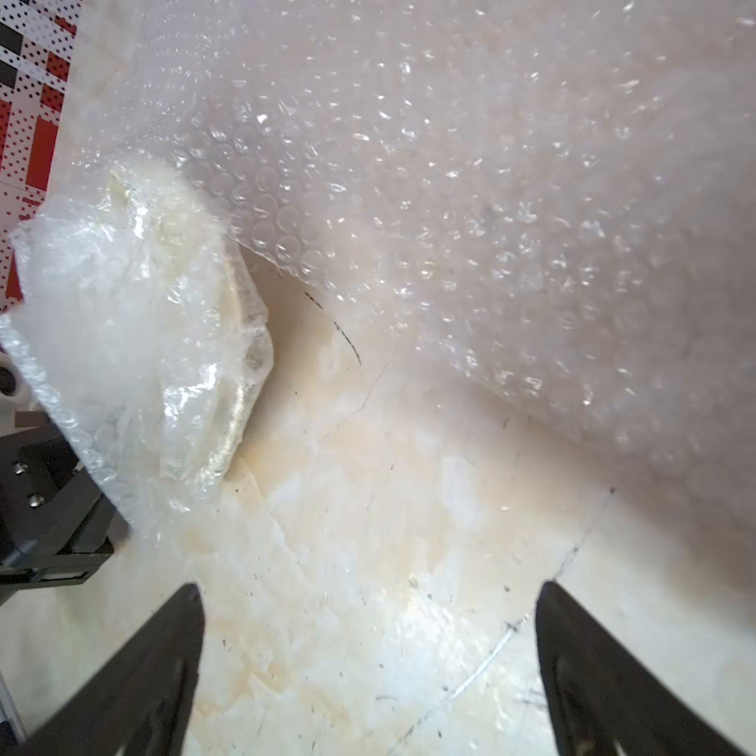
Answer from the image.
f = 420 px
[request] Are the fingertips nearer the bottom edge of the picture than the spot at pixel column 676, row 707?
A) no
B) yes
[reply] A)
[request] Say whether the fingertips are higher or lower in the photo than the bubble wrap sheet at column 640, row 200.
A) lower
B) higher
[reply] A)
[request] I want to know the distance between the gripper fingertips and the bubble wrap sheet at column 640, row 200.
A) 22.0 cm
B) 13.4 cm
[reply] B)
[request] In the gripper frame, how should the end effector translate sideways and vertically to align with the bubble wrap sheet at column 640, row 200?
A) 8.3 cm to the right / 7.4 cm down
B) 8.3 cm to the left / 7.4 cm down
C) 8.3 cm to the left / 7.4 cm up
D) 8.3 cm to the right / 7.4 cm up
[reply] D)
